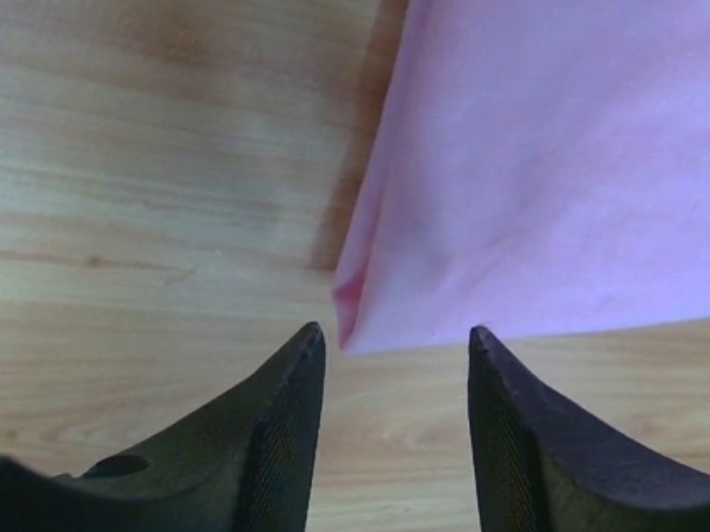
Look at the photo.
pixel (573,422) distance to camera	92 millimeters
distance between pixel (449,249) and pixel (82,273)	86 millimeters
pixel (449,249) camera distance	158 millimeters
